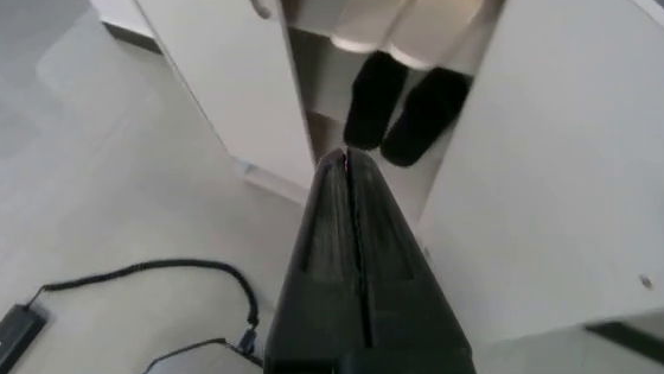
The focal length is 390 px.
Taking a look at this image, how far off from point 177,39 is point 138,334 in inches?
33.15

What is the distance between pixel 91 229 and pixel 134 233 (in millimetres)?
145

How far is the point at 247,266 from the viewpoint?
1.135 m

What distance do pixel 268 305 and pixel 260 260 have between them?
0.435ft

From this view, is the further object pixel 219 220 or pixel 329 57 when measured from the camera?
pixel 219 220

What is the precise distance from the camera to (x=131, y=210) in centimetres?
119.6

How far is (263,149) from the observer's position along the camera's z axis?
37.84 inches

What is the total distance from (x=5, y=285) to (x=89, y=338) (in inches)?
13.51

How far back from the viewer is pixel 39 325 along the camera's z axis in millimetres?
1098

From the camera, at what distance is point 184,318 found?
1.086 metres

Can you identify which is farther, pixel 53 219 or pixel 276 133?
pixel 53 219

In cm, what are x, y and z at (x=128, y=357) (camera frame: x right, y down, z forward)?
(-57.0, 47.8, 105.9)

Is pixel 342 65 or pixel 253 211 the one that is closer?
pixel 342 65

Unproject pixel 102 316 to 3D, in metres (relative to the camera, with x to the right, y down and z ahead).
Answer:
(-0.674, 0.380, 1.106)

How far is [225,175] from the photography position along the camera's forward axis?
3.990ft

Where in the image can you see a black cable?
[140,267]

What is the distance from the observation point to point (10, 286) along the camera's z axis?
1147mm

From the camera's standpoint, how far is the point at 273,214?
118.7 cm
